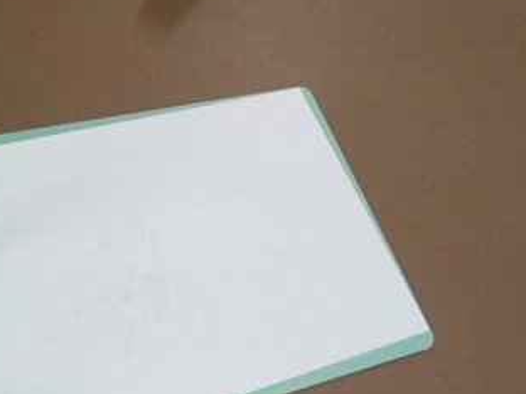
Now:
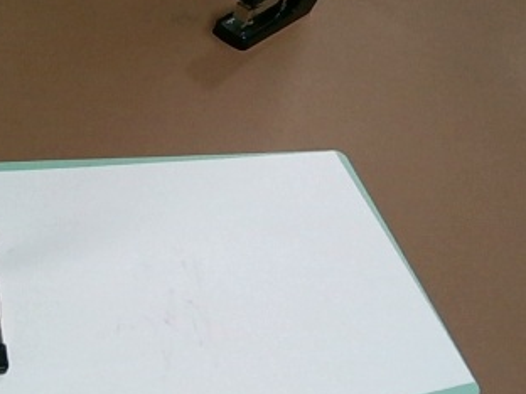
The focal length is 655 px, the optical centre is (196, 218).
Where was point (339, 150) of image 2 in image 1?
[304, 86]
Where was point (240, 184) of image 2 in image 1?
[199, 138]
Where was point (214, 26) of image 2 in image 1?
out of view
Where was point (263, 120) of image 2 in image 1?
[224, 58]
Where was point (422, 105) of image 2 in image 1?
[397, 19]
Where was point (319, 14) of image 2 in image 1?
out of view
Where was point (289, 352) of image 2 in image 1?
[246, 319]
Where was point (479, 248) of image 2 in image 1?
[446, 183]
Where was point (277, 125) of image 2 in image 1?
[239, 63]
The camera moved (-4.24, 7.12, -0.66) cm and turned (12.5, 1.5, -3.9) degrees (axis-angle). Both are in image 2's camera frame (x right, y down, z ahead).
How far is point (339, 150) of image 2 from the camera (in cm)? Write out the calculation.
Same point in image 1: (304, 86)
Lens distortion: small
With the camera's turn undone = (304, 86) rotated by (-12.5, -1.5, 3.9) degrees = (288, 238)
Shift in y = 238 - 150 = 88 px
Pixels from centre = 238 - 218 = 20 px
Depth = (focal length * move down - pixels from centre * move ahead) / shift = (655 * 7.12 - 20 * (-0.66)) / 88 = (4663.6 - (-13.2)) / 88 = 4676.8 / 88 = 53.1 cm
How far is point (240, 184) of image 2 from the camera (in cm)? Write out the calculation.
Same point in image 1: (199, 138)
Lens distortion: small
With the camera's turn undone = (199, 138) rotated by (-12.5, -1.5, 3.9) degrees = (182, 281)
Shift in y = 281 - 184 = 97 px
Pixels from centre = 281 - 218 = 63 px
Depth = (focal length * move down - pixels from centre * move ahead) / shift = (655 * 7.12 - 63 * (-0.66)) / 97 = (4663.6 - (-41.58)) / 97 = 4705.18 / 97 = 48.5 cm
